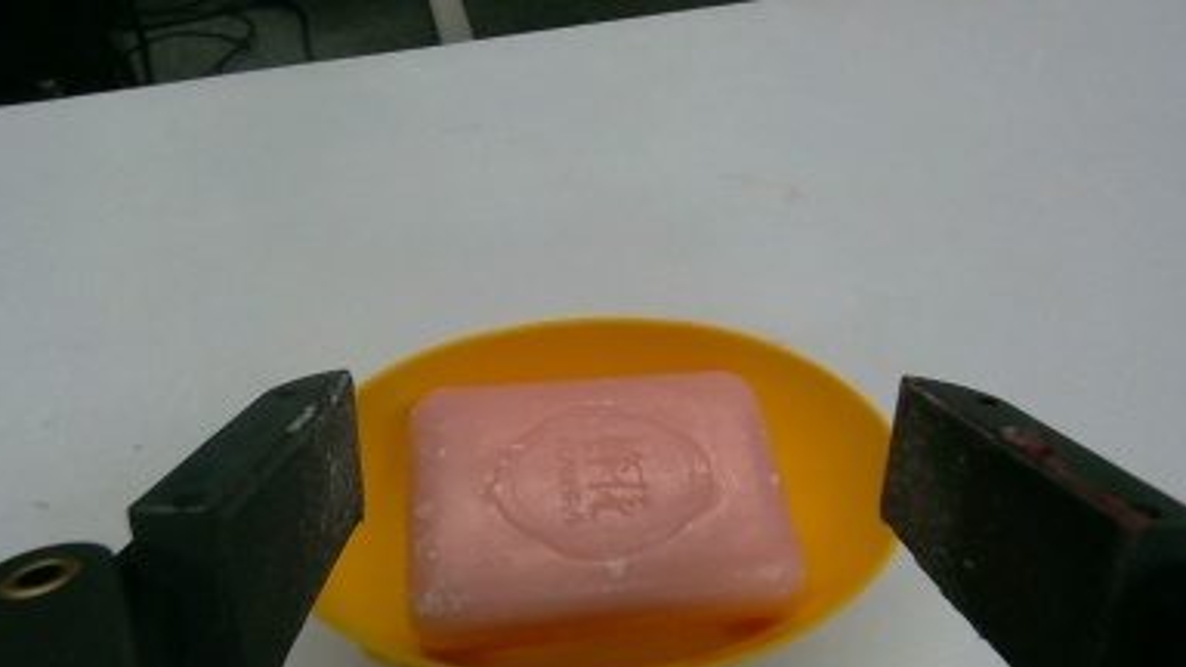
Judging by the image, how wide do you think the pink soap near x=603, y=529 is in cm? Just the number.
5.1
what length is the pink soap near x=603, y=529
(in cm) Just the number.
7.3
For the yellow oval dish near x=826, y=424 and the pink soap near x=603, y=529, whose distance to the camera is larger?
yellow oval dish
